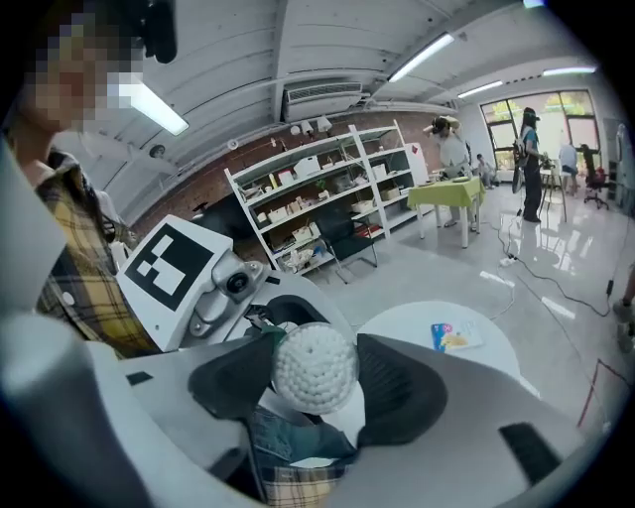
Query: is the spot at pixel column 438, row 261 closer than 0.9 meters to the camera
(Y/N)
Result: N
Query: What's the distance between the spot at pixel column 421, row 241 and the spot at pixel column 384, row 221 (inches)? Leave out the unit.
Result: 29.0
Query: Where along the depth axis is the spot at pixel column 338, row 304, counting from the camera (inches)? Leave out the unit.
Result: 64.0
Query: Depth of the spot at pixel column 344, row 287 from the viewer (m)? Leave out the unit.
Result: 1.848
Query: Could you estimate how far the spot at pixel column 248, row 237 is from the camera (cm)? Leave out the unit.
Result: 214.4
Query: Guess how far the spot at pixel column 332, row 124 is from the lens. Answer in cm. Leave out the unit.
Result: 225.1
